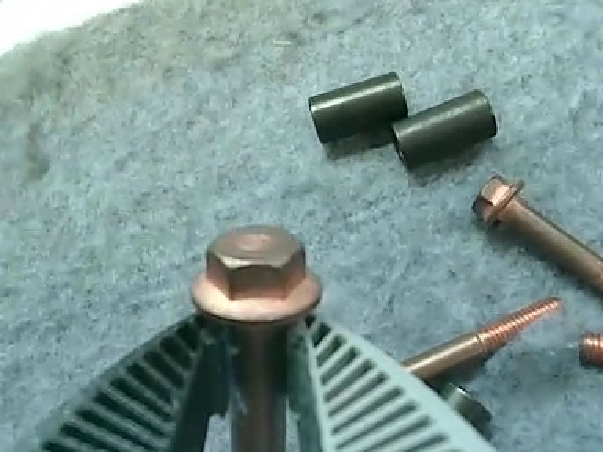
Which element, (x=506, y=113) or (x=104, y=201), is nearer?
(x=506, y=113)

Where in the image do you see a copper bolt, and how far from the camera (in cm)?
(256, 278), 10.5 cm

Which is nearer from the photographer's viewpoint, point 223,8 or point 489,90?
point 489,90

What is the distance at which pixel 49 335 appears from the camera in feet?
0.890

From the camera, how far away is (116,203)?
0.282 m

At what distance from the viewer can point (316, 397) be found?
0.096m

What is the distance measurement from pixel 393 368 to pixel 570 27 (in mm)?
210

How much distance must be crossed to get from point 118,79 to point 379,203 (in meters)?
0.128

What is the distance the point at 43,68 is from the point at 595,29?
0.229 meters

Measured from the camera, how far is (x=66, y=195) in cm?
28.8

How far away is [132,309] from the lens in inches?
10.51

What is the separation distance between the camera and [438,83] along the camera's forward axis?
0.886 ft

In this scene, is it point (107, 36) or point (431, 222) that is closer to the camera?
point (431, 222)

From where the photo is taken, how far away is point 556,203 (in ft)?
0.813

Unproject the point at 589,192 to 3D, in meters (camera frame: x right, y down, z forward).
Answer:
(0.099, -0.012, 0.247)

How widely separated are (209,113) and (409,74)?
8.1 cm

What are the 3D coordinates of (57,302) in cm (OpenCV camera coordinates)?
(-9.6, 3.0, 27.5)

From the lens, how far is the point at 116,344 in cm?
26.4
